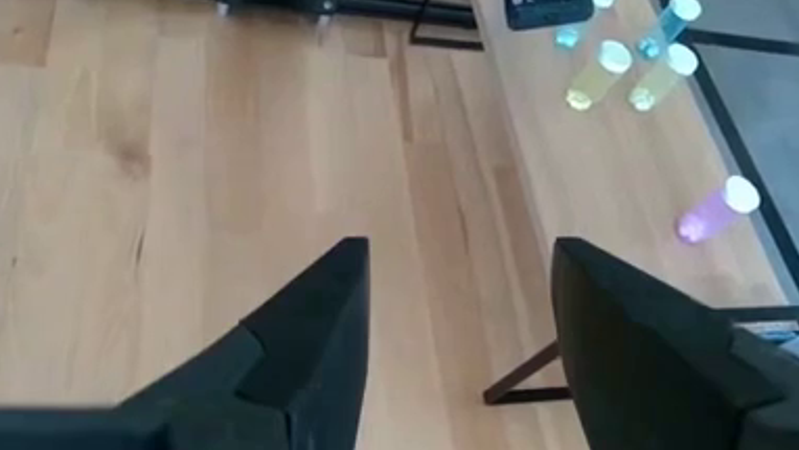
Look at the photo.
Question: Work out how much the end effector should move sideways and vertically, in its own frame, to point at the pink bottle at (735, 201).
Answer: 235 millimeters to the right; 138 millimeters down.

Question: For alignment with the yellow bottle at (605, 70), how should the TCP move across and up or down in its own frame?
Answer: 157 millimeters to the right; 61 millimeters down.

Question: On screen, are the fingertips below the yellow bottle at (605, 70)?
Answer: Yes.

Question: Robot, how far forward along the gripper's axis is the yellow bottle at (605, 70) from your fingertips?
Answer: 411 millimeters.

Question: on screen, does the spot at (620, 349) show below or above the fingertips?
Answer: Below.

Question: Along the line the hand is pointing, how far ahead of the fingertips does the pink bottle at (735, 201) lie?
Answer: 335 millimeters.

